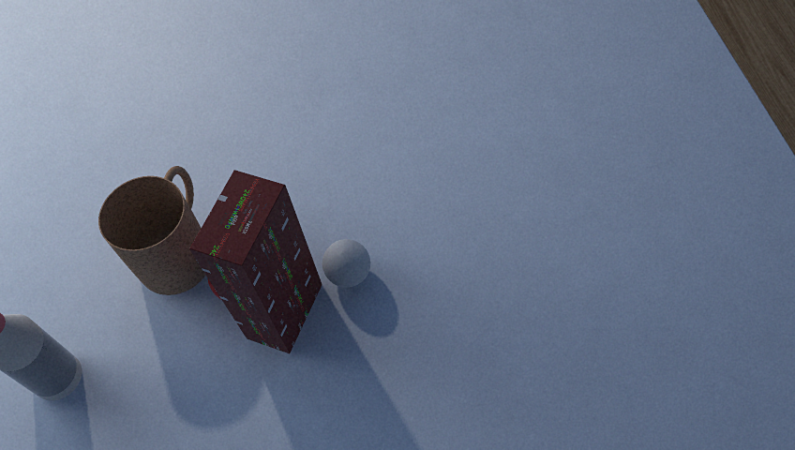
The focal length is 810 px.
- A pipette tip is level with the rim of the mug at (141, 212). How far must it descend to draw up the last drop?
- 0.11 m
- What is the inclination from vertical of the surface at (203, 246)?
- 90 deg
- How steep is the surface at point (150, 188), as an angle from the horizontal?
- 90 deg
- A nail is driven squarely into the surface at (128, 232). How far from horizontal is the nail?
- 1 deg
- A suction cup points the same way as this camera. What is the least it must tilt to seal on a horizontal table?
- 30 deg
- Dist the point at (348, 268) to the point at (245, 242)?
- 0.20 m
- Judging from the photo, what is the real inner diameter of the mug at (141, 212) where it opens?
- 0.09 m
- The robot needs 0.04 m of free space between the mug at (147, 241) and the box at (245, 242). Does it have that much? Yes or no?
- yes
